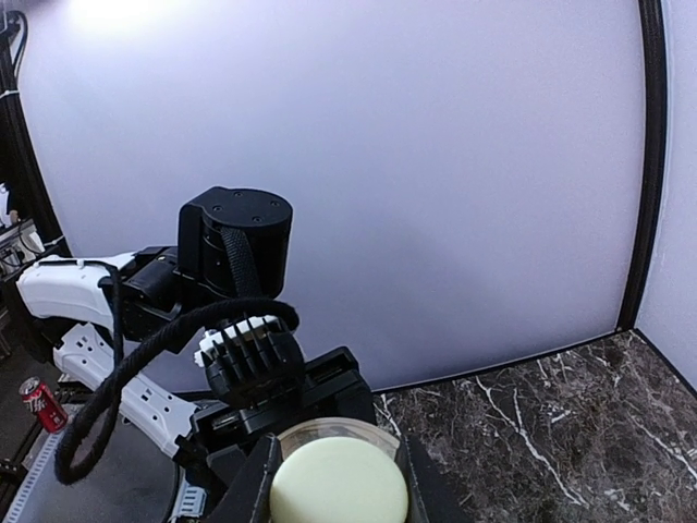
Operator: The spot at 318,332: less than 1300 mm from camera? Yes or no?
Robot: Yes
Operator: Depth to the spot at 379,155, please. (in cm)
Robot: 47.2 cm
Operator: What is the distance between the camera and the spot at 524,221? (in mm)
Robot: 522 mm
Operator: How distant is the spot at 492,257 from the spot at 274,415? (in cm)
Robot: 46.8 cm
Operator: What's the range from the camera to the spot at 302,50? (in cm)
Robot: 40.8 cm
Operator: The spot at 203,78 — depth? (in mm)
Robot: 416 mm
